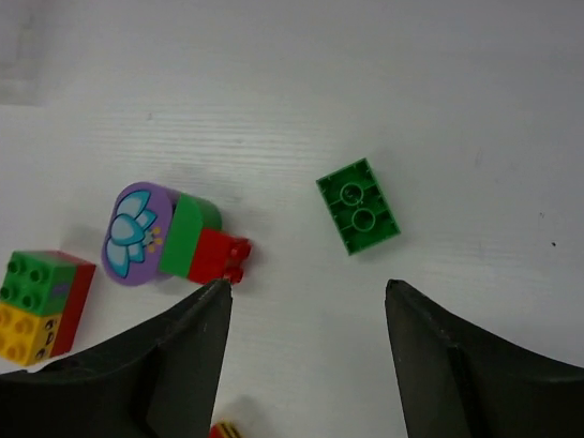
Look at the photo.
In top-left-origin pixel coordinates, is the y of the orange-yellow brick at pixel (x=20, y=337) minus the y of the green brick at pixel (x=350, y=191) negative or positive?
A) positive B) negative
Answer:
A)
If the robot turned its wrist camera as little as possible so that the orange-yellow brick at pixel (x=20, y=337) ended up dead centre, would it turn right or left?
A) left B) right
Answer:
A)
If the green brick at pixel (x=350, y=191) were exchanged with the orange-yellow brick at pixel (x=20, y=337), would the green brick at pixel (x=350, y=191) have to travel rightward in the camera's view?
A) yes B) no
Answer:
B)
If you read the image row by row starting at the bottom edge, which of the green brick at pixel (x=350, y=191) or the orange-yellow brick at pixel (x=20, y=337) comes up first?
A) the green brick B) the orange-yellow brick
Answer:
B)
